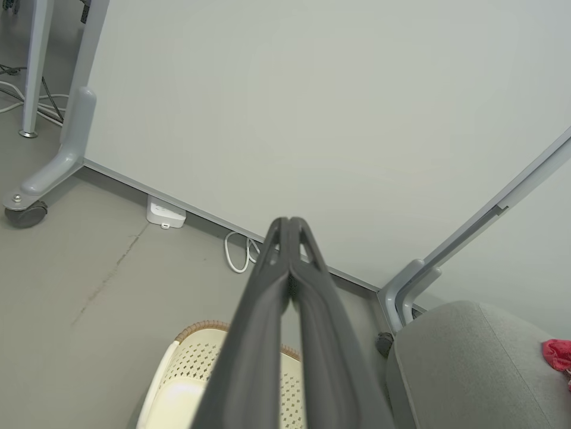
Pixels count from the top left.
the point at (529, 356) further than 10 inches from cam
Yes.
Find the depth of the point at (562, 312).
About 39.0 inches.
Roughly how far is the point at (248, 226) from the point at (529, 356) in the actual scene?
About 25.7 inches.
